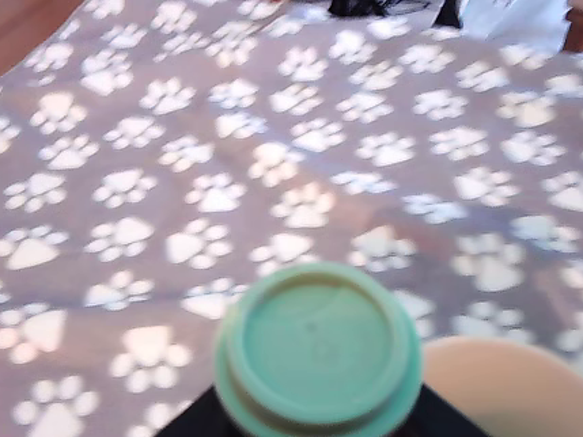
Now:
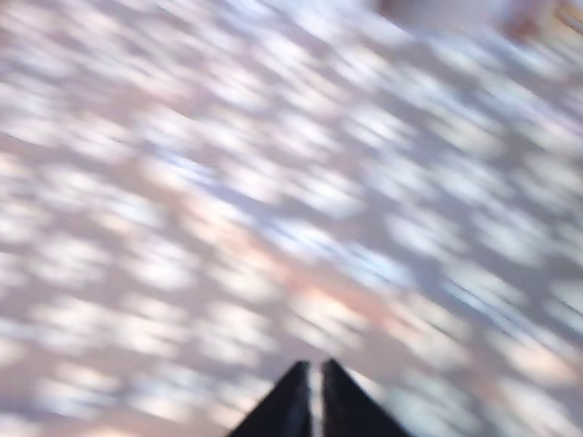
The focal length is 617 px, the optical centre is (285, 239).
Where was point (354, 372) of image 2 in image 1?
[410, 295]
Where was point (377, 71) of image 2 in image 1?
[430, 58]
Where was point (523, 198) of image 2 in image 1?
[580, 161]
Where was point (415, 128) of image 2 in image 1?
[469, 103]
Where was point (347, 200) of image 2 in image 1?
[402, 154]
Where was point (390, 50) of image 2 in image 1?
[443, 44]
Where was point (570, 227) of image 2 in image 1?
out of view
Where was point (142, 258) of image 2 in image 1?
[195, 188]
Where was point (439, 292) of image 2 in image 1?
[499, 230]
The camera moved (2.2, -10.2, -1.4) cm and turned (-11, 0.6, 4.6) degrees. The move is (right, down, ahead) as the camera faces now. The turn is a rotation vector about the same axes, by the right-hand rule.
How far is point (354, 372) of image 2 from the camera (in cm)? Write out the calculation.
In image 1: (410, 295)
Lens distortion: small
Without the rotation = (410, 295) rotated by (11, -0.6, -4.6) degrees = (403, 166)
Parallax in y = 166 - 372 = -206 px
Pixels from centre = 166 - 239 = -73 px
Depth = (focal length * move down - pixels from centre * move ahead) / parallax = (617 * (-10.2) - (-73) * (-1.4)) / (-206) = (-6293.4 - 102.2) / (-206) = -6395.6 / (-206) = 31.0 cm
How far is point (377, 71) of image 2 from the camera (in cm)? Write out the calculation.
In image 1: (430, 58)
Lens distortion: small
Without the rotation = (430, 58) rotated by (11, -0.6, -4.6) degrees = (414, -92)
Parallax in y = -92 - 71 = -163 px
Pixels from centre = -92 - 239 = -331 px
Depth = (focal length * move down - pixels from centre * move ahead) / parallax = (617 * (-10.2) - (-331) * (-1.4)) / (-163) = (-6293.4 - 463.4) / (-163) = -6756.8 / (-163) = 41.5 cm
